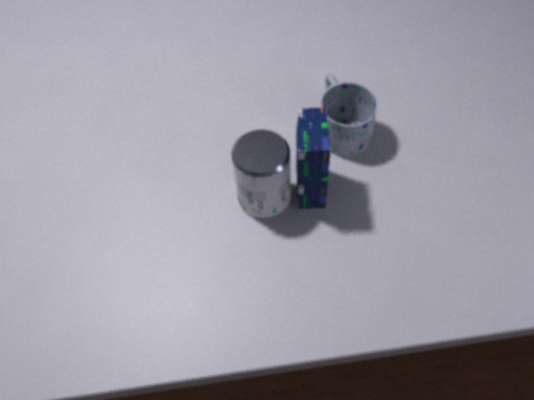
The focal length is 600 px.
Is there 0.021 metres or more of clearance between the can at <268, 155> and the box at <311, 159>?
No
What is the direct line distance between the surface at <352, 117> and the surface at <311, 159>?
0.206 metres
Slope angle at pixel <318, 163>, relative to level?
90 deg
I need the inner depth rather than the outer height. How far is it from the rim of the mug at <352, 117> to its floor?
0.074 metres
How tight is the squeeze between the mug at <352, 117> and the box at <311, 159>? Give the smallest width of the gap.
0.027 metres
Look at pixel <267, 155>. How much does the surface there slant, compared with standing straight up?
90 deg
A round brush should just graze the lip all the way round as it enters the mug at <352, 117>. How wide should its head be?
0.075 metres
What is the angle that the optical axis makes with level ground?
59 deg
